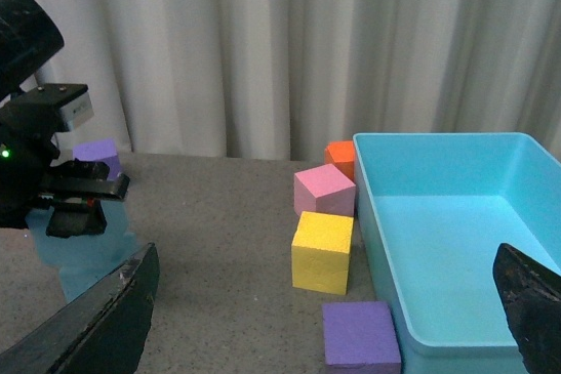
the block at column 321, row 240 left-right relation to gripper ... right
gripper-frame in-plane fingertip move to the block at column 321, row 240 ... right by 2.9 centimeters, down by 21.4 centimeters
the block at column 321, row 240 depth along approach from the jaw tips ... 25.3 centimeters
